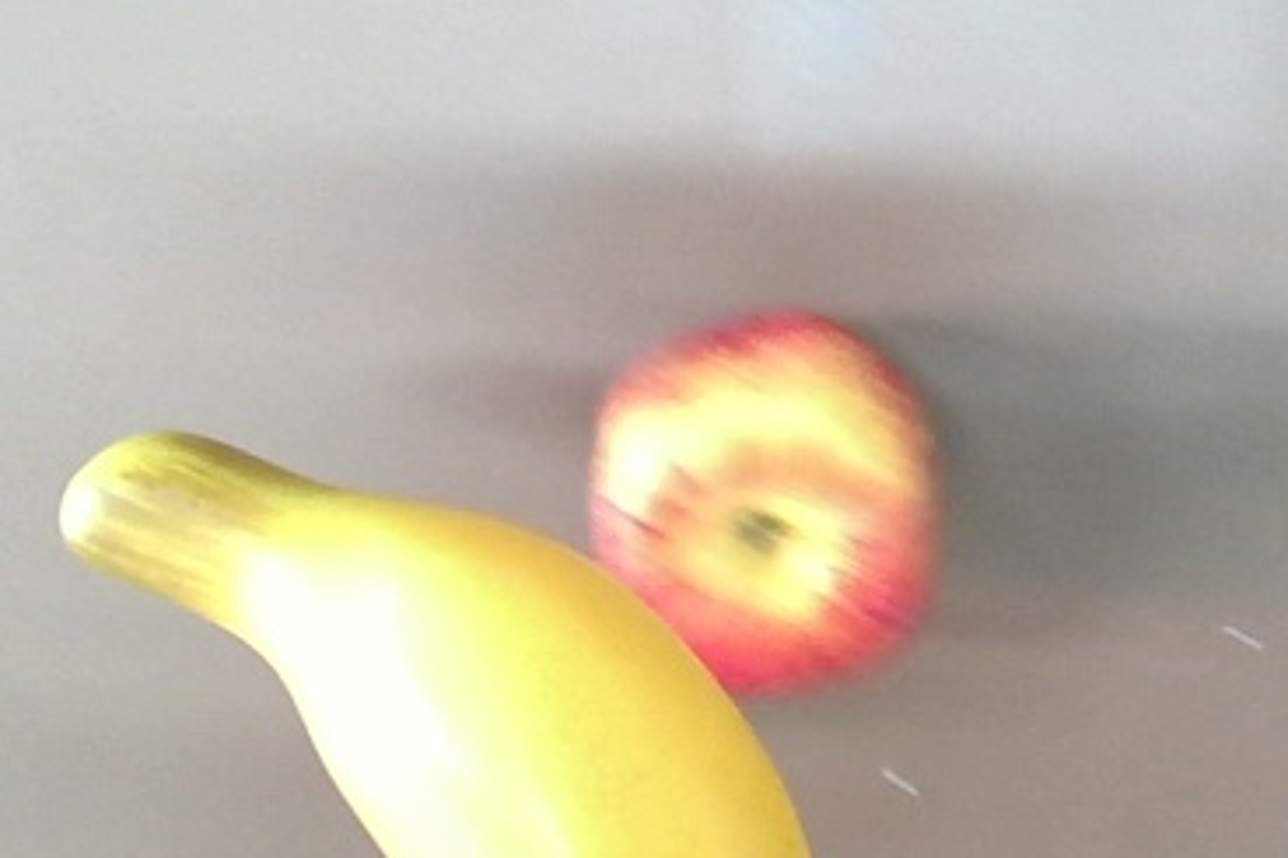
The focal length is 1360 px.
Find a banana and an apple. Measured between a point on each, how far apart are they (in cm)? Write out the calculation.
Banana: at (582, 810), depth ≈ 13.1 cm
Apple: at (761, 446), depth ≈ 24.8 cm
Gap in the image plane ≈ 5.0 cm
Depth gap = 24.8 - 13.1 = 11.7 cm
Straight-line distance = √(gap in the image plane² + depth gap²) = √(5.0² + 11.7²) = 12.7 cm
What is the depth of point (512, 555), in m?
0.14
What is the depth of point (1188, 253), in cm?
28.7
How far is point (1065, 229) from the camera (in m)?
0.29
